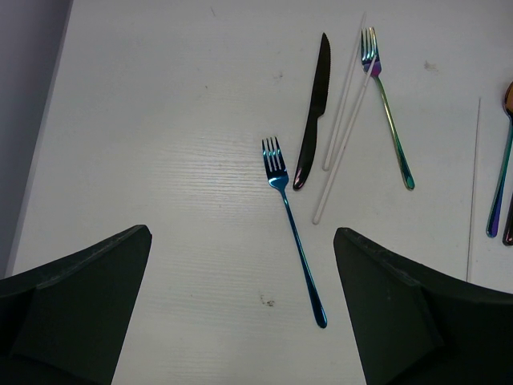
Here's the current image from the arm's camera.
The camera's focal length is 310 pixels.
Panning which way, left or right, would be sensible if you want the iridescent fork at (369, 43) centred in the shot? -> Right.
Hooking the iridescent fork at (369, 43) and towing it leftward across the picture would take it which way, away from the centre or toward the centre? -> Toward the centre.
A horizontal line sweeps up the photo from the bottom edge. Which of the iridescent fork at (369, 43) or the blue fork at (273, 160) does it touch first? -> The blue fork.
